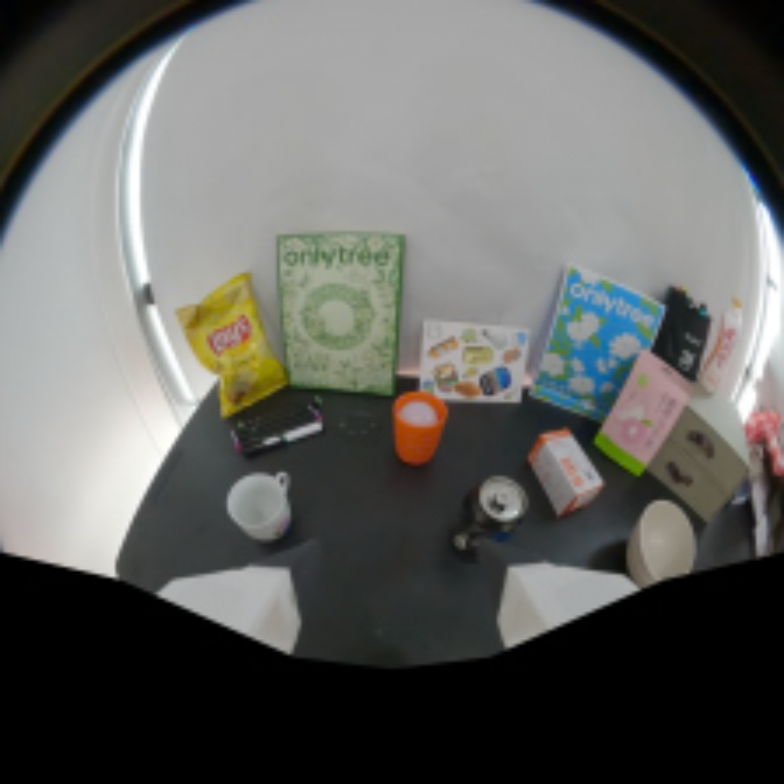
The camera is 371mm above the work surface.
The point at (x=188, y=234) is 324mm above the work surface.
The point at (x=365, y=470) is 0mm above the work surface.
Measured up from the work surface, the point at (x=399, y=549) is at 0mm.
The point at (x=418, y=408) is 82mm above the work surface.
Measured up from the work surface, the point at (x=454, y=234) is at 298mm.
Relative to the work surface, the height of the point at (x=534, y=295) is 209mm.
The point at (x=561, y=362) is 100mm above the work surface.
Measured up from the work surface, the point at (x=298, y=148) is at 443mm.
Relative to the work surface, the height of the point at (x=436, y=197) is 356mm.
